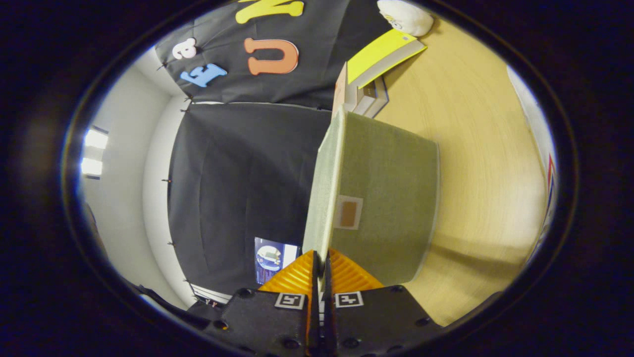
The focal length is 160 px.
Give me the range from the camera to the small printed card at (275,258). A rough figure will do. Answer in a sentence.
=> The depth is 87 centimetres.
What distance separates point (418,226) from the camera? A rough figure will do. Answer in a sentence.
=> I'd say 17 centimetres.
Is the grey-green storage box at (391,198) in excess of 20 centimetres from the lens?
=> No
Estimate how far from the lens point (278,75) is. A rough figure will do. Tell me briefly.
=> Looks like 65 centimetres.
